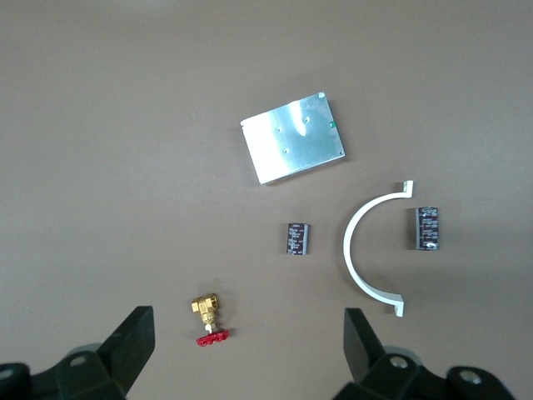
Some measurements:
1. left or right of the jaws: the shiny metal plate at pixel (x=293, y=137)
I'd say right.
2. I want to know how far the shiny metal plate at pixel (x=293, y=137) is from the camera. No need to be exact.
Looks like 47 cm.
3. What's the horizontal offset of the white curved bracket at pixel (x=393, y=299) from the tool tip in this view? No need to be exact.
Roughly 19 cm right for the white curved bracket at pixel (x=393, y=299).
4. What is the forward (approach-axis) distance from the jaw tips to the white curved bracket at pixel (x=393, y=299)? No need to be exact.
Still 30 cm.
